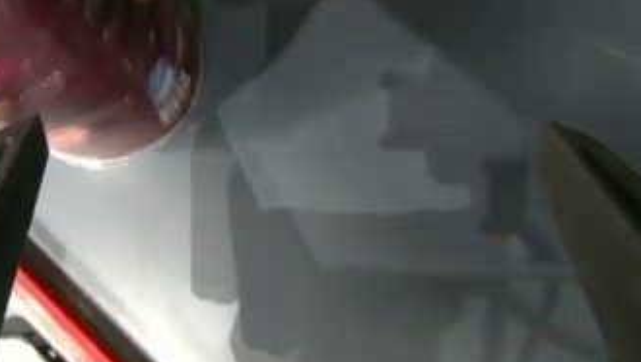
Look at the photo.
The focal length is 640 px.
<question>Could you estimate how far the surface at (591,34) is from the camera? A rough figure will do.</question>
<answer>~25 cm</answer>
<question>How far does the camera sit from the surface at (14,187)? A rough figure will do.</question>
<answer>~10 cm</answer>
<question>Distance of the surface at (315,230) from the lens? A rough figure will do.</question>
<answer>~22 cm</answer>
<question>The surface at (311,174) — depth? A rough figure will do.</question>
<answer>~23 cm</answer>
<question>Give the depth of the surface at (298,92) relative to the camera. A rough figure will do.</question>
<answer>~23 cm</answer>
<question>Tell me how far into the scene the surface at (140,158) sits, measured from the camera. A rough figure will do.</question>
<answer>~22 cm</answer>
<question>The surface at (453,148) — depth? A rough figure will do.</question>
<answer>~23 cm</answer>
